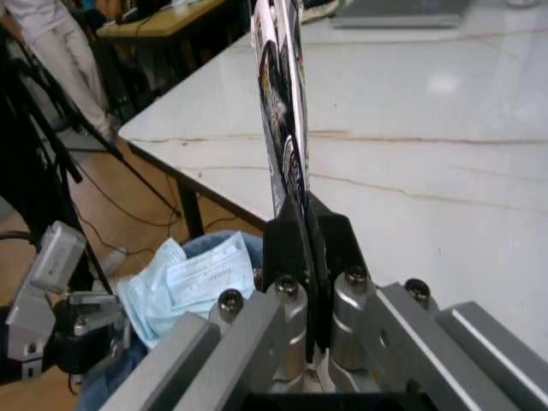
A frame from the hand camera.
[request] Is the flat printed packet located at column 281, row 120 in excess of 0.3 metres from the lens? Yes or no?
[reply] No.
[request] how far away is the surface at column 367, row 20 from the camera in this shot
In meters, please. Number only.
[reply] 0.684
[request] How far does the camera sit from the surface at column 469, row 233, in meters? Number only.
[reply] 0.289
